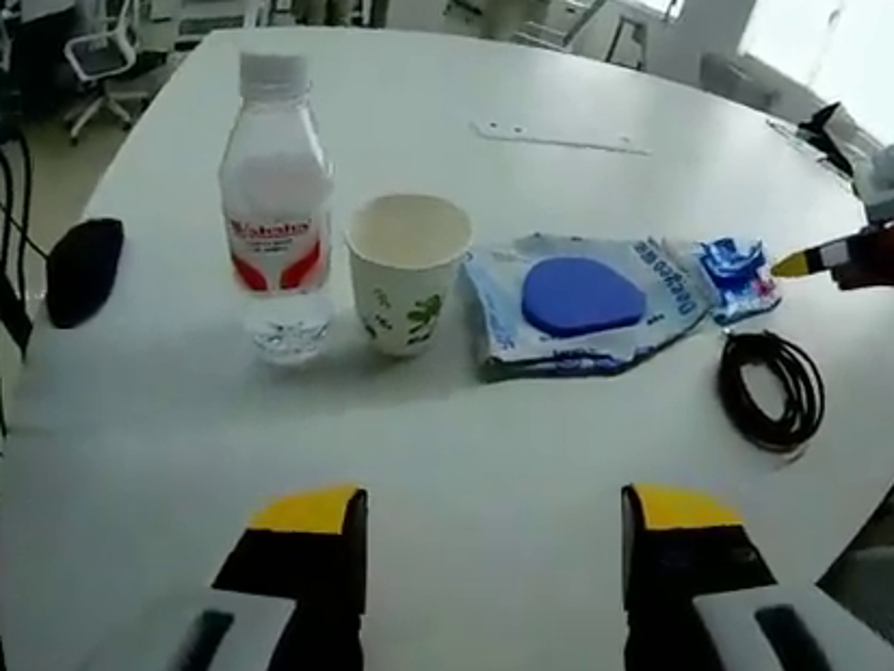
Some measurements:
What's the paper cup located at <408, 271>'s width in millimetres? Leave out the unit. -> 55
Measure the straight-line distance from the white round table located at <483, 466> to the blue wipes pack located at <581, 299>. [millimetres] Leave out the unit. -> 155
Farther one, the thin strip located at <548, 137> or the blue wipes pack located at <581, 299>? -> thin strip
i need the depth for the paper cup located at <408, 271>
[millimetres] Leave out the unit. -> 221
Work out which of the white round table located at <483, 466> and the small blue tissue packet located at <737, 271> is closer to the camera. -> white round table
